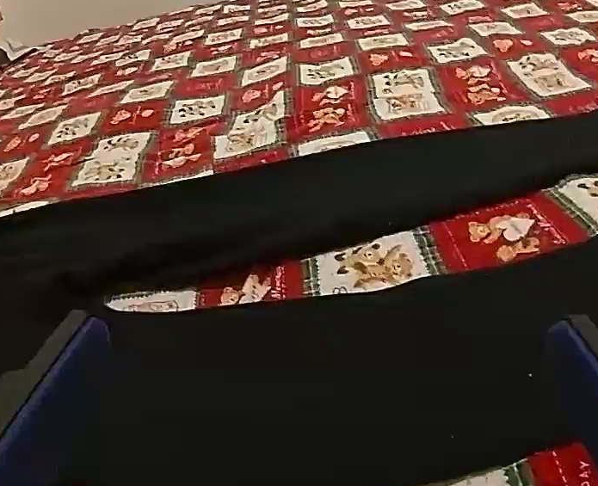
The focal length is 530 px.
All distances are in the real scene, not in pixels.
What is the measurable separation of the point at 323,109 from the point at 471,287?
0.362 meters

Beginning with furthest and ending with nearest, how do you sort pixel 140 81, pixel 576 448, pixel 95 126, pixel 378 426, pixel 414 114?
pixel 140 81, pixel 95 126, pixel 414 114, pixel 378 426, pixel 576 448

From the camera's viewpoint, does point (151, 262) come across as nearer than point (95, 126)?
Yes

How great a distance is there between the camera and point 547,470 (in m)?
0.204

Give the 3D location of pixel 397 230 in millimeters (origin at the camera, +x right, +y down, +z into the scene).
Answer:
(71, -8, 375)

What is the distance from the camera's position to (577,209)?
1.074ft

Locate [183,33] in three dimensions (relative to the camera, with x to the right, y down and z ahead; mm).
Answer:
(-271, -475, 1128)

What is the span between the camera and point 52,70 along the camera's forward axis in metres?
1.115

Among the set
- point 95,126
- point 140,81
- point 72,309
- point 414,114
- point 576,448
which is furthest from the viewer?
point 140,81

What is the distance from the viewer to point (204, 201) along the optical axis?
466mm

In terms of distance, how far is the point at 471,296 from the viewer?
0.293 m

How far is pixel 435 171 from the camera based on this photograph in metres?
0.417

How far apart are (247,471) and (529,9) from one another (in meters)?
0.884

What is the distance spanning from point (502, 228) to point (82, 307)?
30.8 cm

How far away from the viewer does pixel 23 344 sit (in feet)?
1.140

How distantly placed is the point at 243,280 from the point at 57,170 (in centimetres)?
37.1

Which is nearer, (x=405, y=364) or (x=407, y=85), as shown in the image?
(x=405, y=364)

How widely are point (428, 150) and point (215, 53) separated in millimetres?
592

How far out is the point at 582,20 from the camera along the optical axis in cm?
73.4

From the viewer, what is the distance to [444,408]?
24.8 cm

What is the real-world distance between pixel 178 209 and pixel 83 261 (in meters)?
0.103

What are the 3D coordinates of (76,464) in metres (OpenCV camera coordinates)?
(-0.129, 0.132, 0.271)

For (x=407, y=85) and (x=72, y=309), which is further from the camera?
(x=407, y=85)
